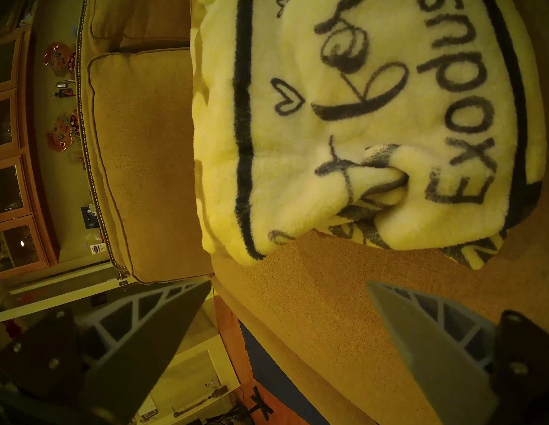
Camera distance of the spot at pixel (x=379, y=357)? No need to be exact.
Approximately 0.25m.
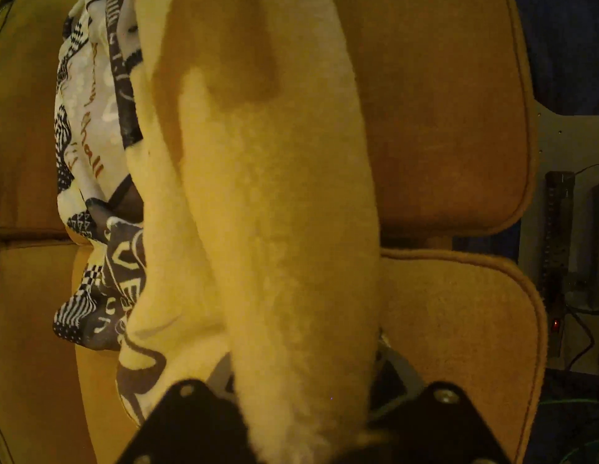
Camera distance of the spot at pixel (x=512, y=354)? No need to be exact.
Approximately 0.16m.
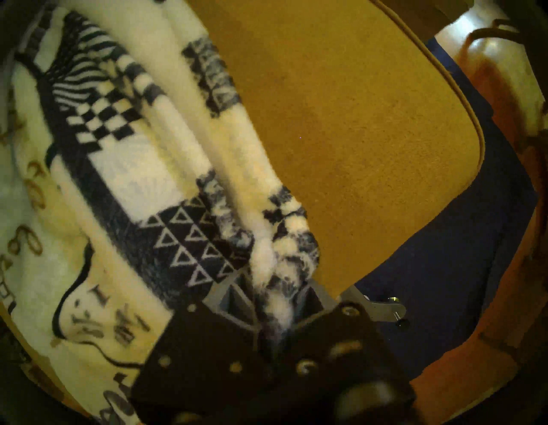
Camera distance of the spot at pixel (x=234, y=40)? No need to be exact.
Approximately 0.15m.
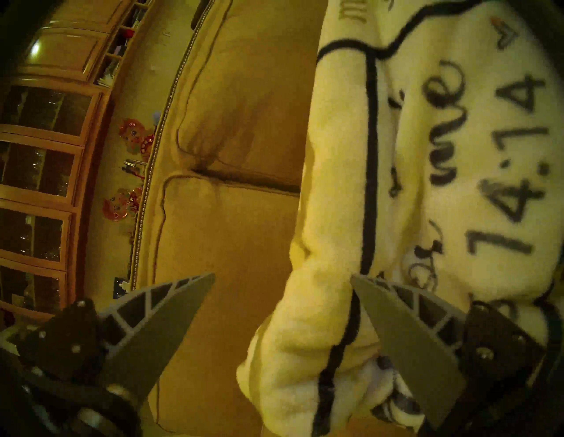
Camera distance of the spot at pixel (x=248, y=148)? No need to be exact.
Approximately 0.42m.
